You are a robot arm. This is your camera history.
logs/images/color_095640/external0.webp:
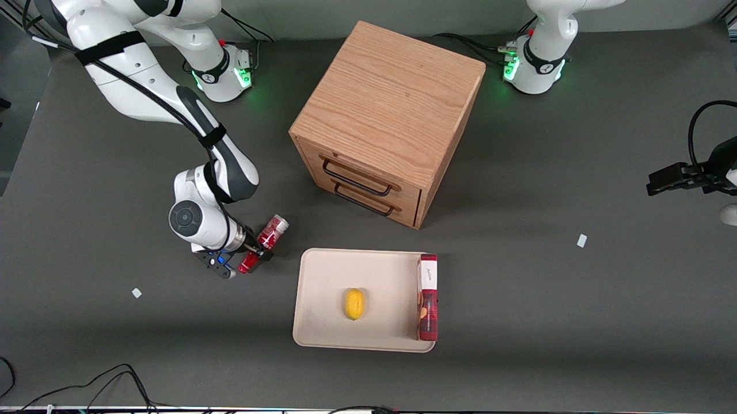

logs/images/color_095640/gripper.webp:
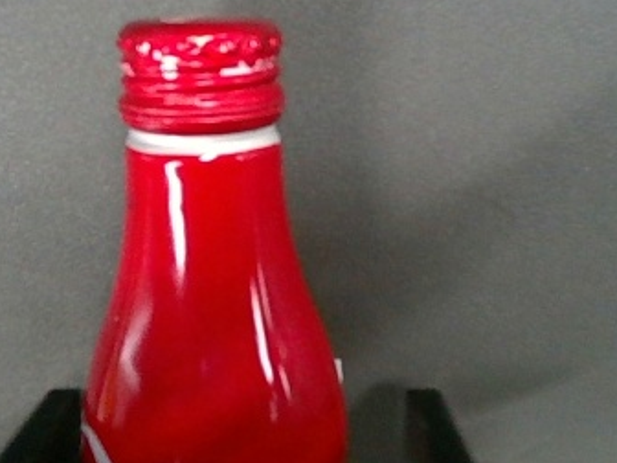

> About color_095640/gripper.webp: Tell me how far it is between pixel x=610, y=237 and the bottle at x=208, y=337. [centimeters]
Roughly 9.1 cm.
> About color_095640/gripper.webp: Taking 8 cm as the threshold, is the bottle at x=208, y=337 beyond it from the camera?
Yep.
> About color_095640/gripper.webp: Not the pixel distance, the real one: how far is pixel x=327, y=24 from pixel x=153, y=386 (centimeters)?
Roughly 7.6 cm.
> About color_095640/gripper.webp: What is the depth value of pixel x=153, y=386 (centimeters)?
Roughly 11.5 cm.
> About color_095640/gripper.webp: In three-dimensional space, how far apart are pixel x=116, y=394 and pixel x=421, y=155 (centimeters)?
Roughly 7.6 cm.
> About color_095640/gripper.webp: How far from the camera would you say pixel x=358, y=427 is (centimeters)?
Roughly 16.7 cm.
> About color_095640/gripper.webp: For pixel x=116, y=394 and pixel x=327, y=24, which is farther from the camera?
Pixel x=327, y=24.
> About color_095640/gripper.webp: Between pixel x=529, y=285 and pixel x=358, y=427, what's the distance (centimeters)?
Roughly 5.0 cm.
